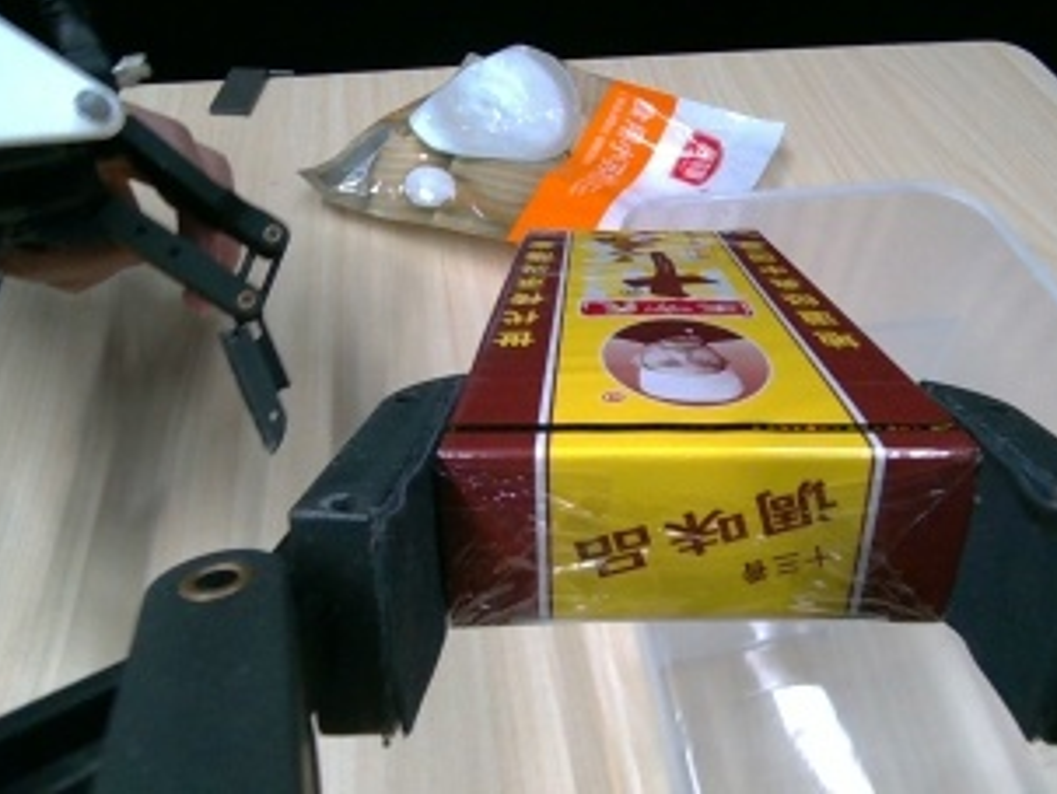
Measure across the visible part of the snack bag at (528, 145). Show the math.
Actual span ≈ 19.3 cm
Endpoints: (380, 119), (752, 186)
Apparent span = √((752 − 380)² + (186 − 119)²) = 378 px
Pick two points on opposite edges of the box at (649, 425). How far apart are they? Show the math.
Actual span ≈ 5.4 cm
Endpoints: (448, 429), (952, 421)
Apparent span = √((952 − 448)² + (429 − 421)²) = 504 px
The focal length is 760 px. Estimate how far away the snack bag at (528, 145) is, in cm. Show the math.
Depth = focal length × actual span ÷ apparent span = 760 × 19.3 ÷ 378 = 38.8 cm
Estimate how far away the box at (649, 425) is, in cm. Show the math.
Depth = focal length × actual span ÷ apparent span = 760 × 5.4 ÷ 504 = 8.1 cm
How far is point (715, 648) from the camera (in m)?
0.250
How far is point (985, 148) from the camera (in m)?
0.446
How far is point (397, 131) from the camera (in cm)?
37.9
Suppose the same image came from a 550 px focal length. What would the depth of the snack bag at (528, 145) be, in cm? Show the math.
Depth = focal length × actual span ÷ apparent span = 550 × 19.3 ÷ 378 = 28.1 cm
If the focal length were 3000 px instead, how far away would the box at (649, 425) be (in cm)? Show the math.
Depth = focal length × actual span ÷ apparent span = 3000 × 5.4 ÷ 504 = 32.1 cm
